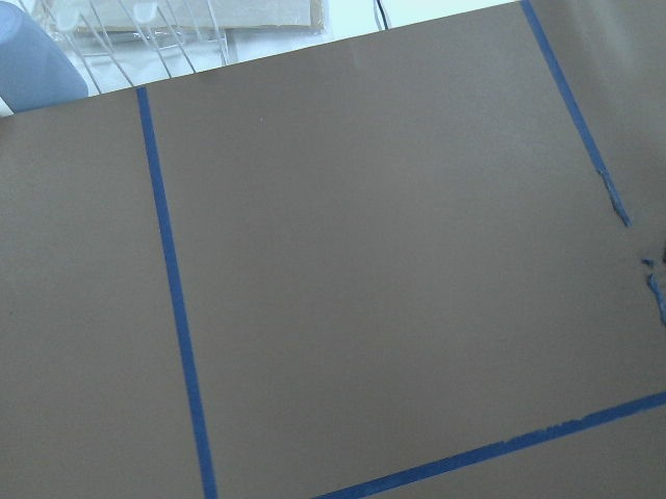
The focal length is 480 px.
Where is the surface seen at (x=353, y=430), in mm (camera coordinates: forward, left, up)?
(390, -16, -144)

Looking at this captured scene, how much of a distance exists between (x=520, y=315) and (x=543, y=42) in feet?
0.928

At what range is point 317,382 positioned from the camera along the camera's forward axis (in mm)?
399

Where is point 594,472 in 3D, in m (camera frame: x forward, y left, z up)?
(0.385, -0.209, -0.176)

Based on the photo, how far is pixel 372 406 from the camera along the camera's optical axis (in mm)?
395

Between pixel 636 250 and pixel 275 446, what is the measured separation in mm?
359

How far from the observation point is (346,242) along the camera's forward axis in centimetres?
43.1

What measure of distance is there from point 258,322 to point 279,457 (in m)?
0.109

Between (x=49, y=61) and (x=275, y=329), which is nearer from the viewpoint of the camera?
(x=275, y=329)

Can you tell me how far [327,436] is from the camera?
1.274 ft

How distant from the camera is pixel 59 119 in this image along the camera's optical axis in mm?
456

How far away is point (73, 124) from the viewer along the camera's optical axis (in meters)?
0.455

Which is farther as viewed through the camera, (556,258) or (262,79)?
(262,79)

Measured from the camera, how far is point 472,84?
0.475 meters

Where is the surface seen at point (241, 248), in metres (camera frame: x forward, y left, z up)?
(0.427, 0.081, 0.003)

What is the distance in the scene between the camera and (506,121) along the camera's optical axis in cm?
46.6

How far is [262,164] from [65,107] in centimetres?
19.8

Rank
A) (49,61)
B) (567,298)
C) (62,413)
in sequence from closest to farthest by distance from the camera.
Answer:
(62,413) < (567,298) < (49,61)

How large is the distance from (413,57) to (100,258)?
351mm

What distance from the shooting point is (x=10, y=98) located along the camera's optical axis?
0.456 meters

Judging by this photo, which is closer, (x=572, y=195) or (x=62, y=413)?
(x=62, y=413)

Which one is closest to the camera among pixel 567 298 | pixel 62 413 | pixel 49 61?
pixel 62 413

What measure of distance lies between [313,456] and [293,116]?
303 millimetres
